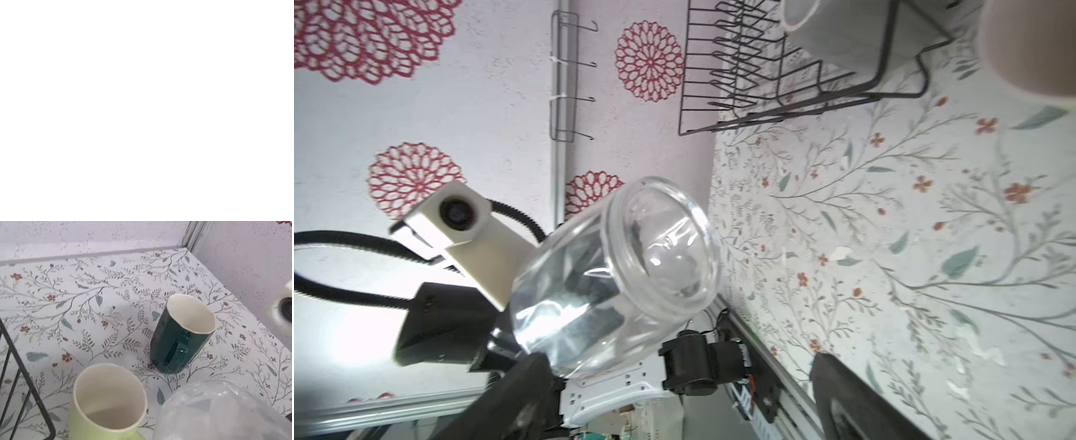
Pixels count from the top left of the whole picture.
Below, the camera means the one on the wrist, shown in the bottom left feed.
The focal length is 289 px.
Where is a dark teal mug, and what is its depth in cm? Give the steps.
Location: (181, 340)
Endpoints: (156, 325), (203, 345)
Size in the image = √((203 − 156)² + (345 − 325)²) = 51 px
Actual size ≈ 7.8 cm
Distance = focal length × actual size ÷ size in the image = 289 × 7.8 ÷ 51 = 44.2 cm
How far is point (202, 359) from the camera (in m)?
0.562
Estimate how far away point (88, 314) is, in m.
0.534
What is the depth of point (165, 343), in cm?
45.4
